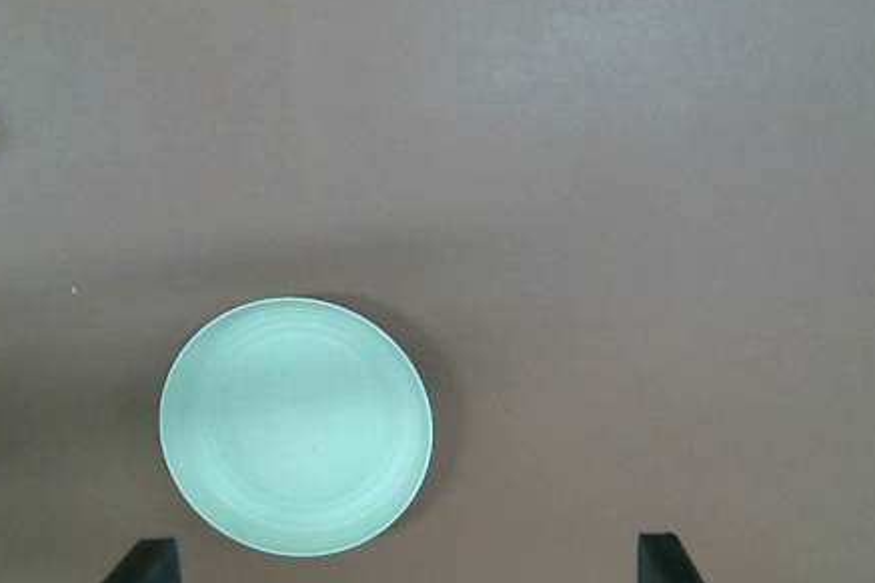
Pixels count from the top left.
the pale green plate at (293,415)_width: 22.3 centimeters
